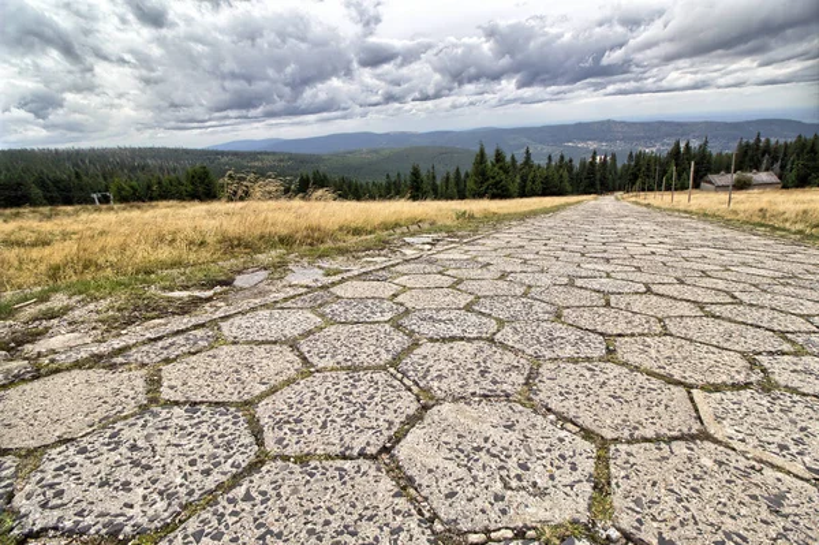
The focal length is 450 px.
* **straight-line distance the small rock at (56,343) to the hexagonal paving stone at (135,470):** 0.635 m
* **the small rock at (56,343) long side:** 0.170 m
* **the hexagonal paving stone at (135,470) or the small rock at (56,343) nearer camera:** The hexagonal paving stone
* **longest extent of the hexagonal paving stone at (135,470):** 0.371 m
